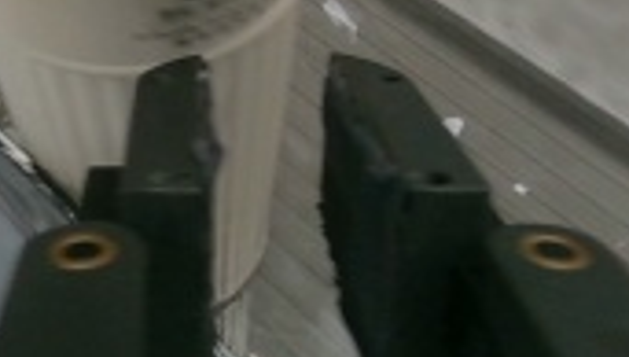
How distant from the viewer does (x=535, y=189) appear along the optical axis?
240 millimetres

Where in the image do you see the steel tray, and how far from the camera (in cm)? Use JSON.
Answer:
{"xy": [601, 189], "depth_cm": 24.3}

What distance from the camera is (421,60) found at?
0.842 ft

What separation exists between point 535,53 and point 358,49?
0.054m

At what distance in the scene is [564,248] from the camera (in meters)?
0.076

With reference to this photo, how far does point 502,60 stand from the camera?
259 mm

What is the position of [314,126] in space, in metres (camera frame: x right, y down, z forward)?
(-0.001, -0.016, 0.241)

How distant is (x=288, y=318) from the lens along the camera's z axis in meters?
0.214

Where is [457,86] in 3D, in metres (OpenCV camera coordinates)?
(0.043, -0.029, 0.254)

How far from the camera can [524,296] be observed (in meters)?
0.069

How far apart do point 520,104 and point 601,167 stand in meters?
0.028

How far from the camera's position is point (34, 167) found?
0.142 m

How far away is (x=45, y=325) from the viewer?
61mm
